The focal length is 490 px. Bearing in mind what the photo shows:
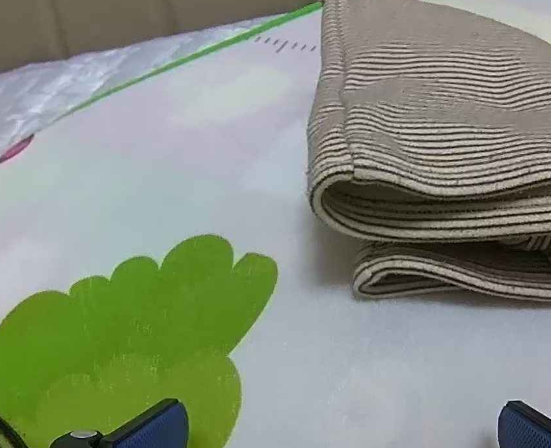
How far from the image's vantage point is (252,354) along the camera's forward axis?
0.652 ft

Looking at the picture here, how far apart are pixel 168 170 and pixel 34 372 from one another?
159 millimetres

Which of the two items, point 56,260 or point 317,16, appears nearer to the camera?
point 56,260

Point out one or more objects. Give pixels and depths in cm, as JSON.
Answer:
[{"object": "beige striped garment", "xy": [477, 163], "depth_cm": 18.1}, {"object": "cartoon play mat", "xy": [145, 170], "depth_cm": 32.2}]

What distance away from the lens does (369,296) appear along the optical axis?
0.694ft

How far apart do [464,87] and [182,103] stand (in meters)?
0.24

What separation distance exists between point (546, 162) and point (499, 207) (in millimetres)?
27

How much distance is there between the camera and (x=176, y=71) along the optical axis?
439 mm

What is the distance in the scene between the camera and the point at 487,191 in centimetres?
17.3

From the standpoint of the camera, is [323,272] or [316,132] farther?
[323,272]

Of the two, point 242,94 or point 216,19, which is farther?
point 216,19

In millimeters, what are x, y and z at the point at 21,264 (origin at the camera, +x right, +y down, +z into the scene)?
(-157, 19, 270)

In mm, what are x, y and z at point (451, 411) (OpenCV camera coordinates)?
(65, 69, 163)

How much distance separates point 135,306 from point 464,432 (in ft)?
0.52

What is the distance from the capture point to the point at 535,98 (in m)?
0.21

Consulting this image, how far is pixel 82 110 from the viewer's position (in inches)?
16.18

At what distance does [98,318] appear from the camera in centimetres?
22.5

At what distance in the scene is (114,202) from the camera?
0.987ft
